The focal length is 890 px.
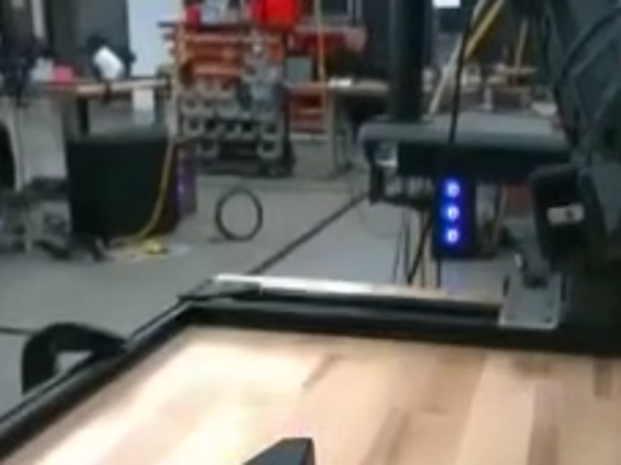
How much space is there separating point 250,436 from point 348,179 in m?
5.084

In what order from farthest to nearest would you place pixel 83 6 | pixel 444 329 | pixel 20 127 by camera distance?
pixel 83 6 > pixel 20 127 > pixel 444 329

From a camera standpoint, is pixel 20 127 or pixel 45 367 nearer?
pixel 45 367

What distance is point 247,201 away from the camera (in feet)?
17.891

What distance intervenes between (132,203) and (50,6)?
153.0 cm

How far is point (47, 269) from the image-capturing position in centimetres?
444.3

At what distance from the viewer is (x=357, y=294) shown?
87.2 cm

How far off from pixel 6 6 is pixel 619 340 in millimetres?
4519

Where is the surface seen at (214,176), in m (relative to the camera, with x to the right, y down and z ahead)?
(-0.571, -0.334, 5.624)

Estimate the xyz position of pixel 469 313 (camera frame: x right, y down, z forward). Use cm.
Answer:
(14.8, 7.5, 80.6)

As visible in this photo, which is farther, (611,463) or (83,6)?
(83,6)

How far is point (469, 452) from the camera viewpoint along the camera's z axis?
0.552 meters

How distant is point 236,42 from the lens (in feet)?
17.712

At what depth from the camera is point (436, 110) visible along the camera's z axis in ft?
3.929

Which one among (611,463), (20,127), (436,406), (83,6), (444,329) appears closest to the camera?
(611,463)

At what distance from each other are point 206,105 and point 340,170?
89.2 centimetres

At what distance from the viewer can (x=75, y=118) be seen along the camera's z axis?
4977 mm

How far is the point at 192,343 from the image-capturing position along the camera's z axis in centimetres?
77.6

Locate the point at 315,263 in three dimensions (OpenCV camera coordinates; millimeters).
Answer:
(36, 148, 4039)

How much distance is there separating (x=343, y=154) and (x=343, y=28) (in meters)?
0.739

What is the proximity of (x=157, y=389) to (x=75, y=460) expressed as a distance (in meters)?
0.119

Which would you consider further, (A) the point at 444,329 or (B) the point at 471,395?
(A) the point at 444,329

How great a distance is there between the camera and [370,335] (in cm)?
78.7
